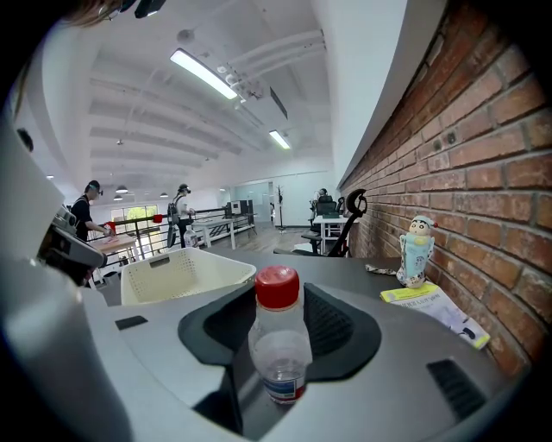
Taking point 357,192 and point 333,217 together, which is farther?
point 333,217

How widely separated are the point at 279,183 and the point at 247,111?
3.249m

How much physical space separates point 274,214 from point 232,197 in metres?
1.937

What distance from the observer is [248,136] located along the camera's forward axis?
4.064m

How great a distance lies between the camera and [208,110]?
2.388 metres

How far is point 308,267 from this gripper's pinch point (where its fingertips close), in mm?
470

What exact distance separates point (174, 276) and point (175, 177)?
6856 millimetres

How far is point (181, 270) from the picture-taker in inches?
15.76

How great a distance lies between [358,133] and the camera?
724 mm

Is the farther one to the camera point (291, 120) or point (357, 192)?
point (291, 120)

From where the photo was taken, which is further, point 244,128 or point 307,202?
point 307,202

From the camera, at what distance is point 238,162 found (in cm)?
557.2

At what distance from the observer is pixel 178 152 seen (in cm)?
408.5

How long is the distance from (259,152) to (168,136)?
353.6cm

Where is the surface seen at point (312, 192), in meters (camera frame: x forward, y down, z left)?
(4.704, -1.039, -1.289)

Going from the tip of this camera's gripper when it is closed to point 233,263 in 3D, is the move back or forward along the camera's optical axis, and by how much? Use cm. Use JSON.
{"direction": "forward", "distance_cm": 20.3}

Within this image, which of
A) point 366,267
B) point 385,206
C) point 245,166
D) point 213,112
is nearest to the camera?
point 366,267

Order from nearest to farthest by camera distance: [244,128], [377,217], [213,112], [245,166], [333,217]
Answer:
[377,217] → [333,217] → [213,112] → [244,128] → [245,166]

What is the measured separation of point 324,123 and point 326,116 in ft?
1.056

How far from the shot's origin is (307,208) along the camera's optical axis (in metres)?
4.867

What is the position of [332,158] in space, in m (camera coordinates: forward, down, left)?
(4.228, -2.213, -1.956)

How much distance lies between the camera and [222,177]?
221.84 inches

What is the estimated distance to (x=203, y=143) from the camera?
165.46 inches

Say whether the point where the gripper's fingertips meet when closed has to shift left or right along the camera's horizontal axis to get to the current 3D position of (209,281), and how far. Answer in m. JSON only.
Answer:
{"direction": "left", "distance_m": 0.225}

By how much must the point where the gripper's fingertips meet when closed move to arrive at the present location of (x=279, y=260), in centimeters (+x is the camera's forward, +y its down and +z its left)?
(51.8, 14.6, -1.2)

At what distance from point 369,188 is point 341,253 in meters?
0.664

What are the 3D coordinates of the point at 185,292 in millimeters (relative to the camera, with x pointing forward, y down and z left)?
(384, 267, 340)
